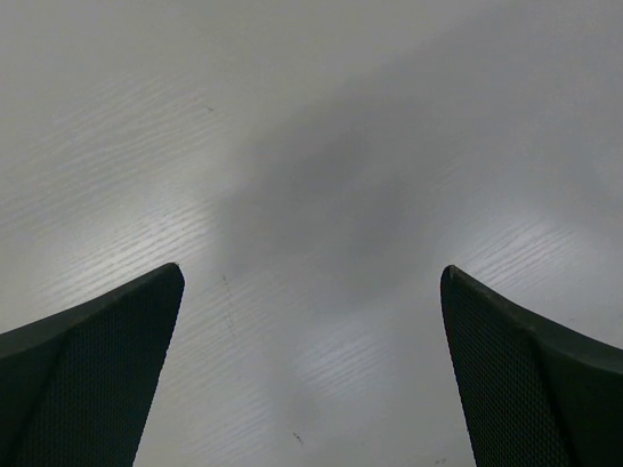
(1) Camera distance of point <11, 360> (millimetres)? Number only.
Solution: 73
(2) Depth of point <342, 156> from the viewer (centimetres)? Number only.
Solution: 32.6
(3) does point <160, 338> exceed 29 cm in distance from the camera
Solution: no
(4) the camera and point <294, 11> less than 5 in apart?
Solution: no
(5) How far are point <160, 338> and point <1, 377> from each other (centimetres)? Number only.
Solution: 6.4
